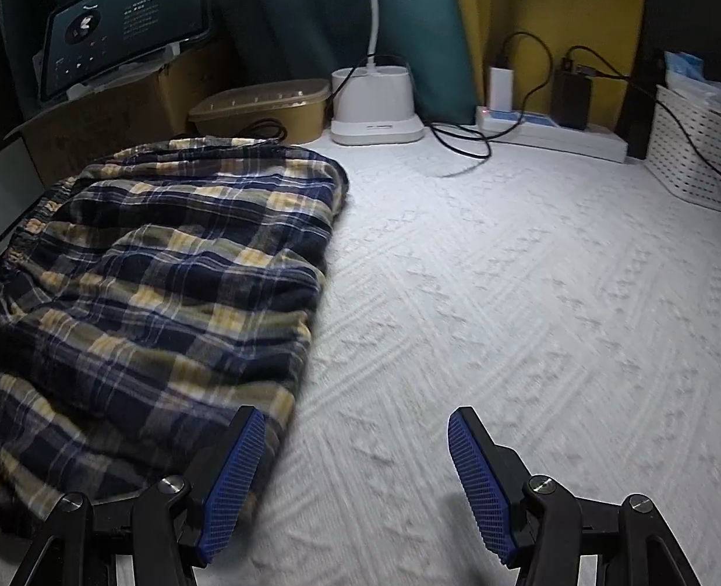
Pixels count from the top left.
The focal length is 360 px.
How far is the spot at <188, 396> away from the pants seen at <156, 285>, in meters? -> 0.074 m
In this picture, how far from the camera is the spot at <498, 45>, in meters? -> 0.332 m
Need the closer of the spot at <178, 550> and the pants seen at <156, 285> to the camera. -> the spot at <178, 550>
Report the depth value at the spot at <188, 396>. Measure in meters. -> 0.129 m
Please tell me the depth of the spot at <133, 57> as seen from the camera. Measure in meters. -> 0.295 m
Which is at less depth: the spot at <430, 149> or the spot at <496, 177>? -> the spot at <496, 177>
